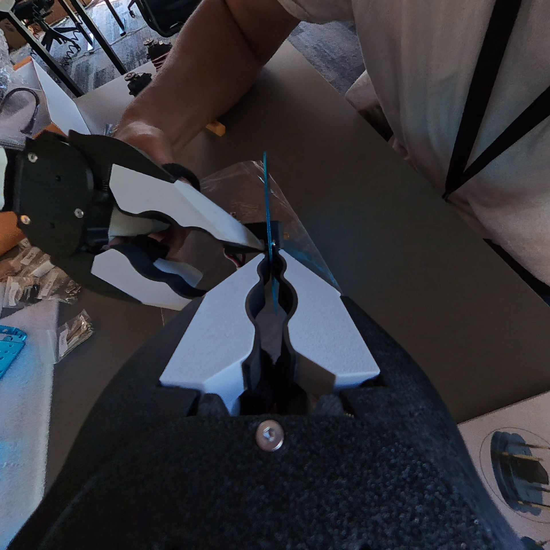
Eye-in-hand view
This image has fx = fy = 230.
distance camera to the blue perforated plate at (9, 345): 25.0cm
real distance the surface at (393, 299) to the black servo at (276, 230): 13.0cm
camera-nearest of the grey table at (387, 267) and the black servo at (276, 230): the black servo
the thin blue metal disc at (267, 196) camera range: 16.5cm
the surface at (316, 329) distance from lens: 8.1cm
